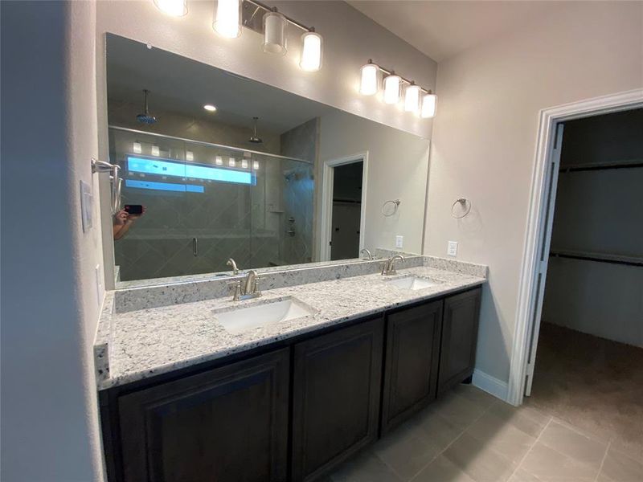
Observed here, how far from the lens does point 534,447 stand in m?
1.58

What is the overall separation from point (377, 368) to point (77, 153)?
142cm

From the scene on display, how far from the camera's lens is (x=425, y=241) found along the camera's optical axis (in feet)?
8.05

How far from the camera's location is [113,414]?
0.76m

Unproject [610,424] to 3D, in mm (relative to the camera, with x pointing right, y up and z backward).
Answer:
(1874, -1191, -1756)

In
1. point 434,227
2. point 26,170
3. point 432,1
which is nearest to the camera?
point 26,170

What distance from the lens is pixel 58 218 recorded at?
1.56 ft

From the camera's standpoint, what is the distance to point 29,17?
0.42 metres

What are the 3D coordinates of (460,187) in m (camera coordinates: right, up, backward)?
(1.13, 0.43, -2.19)

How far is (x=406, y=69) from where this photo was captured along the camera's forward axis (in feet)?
6.88

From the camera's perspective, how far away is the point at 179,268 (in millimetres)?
1380

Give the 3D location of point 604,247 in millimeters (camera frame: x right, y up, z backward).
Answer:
(3141, -76, -3002)

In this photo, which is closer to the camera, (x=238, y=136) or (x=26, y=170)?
(x=26, y=170)

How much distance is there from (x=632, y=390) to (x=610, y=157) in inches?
91.4

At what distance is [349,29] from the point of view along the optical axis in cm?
176

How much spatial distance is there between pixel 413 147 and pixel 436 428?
2080mm

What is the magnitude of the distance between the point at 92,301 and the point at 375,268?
1746mm

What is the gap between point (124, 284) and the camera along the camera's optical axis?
1.21 meters

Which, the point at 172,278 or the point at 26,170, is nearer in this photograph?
the point at 26,170

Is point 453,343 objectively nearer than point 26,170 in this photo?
No

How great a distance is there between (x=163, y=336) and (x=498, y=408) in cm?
221

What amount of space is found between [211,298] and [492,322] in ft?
6.59

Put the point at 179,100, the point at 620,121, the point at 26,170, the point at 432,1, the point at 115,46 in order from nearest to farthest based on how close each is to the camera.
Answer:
1. the point at 26,170
2. the point at 115,46
3. the point at 179,100
4. the point at 432,1
5. the point at 620,121
